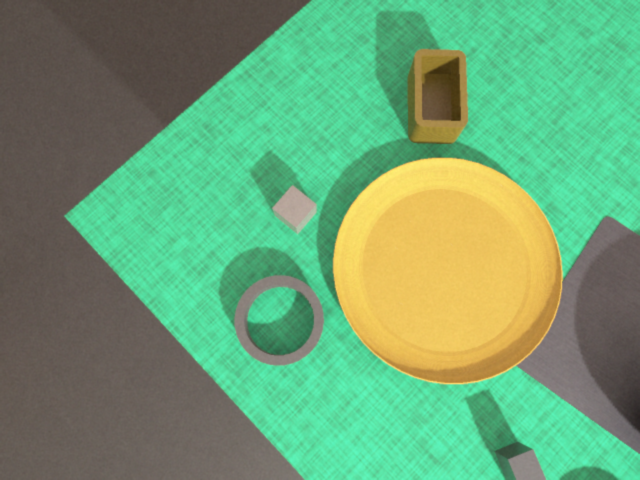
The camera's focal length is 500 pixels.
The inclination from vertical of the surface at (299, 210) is 90°.
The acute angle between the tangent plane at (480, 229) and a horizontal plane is 0°.
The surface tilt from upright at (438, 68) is 1°.
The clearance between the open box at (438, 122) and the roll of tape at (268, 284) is 217 mm.
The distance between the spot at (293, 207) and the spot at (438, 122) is 189 mm.
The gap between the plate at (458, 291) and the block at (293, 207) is 34 mm.
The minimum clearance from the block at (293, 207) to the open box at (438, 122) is 145 mm.
